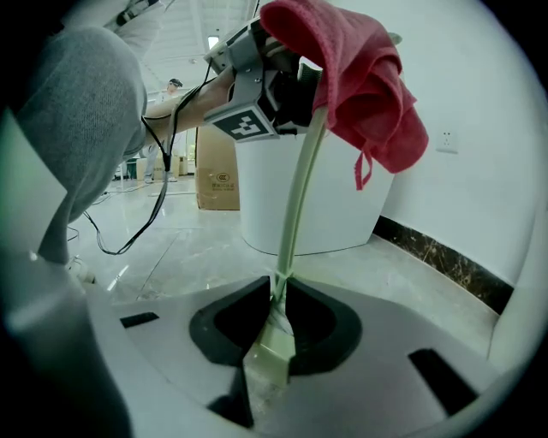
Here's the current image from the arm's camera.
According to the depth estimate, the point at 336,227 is 32.4 centimetres from the camera.
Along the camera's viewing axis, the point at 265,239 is 30.7 centimetres out.
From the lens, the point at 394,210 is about 41.0 centimetres away.
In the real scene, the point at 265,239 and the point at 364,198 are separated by 28.3 centimetres, point to point.
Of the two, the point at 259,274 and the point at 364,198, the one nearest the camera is the point at 259,274.
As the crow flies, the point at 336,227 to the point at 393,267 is 21.8 centimetres.
